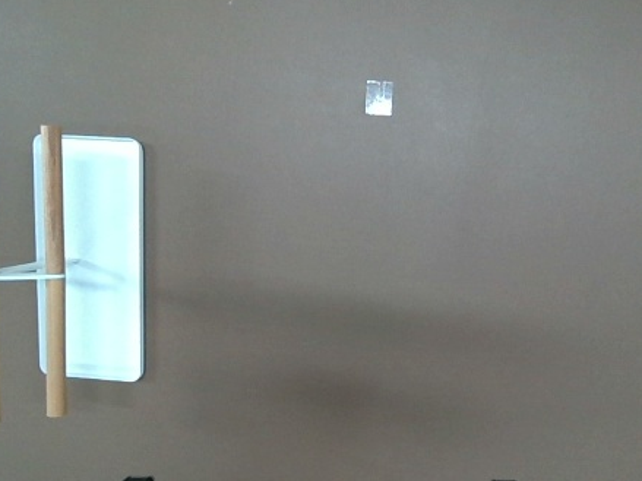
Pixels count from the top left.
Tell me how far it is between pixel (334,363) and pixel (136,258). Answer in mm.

219 mm

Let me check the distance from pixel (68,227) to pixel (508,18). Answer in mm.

459 mm

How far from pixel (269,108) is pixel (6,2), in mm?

270 mm

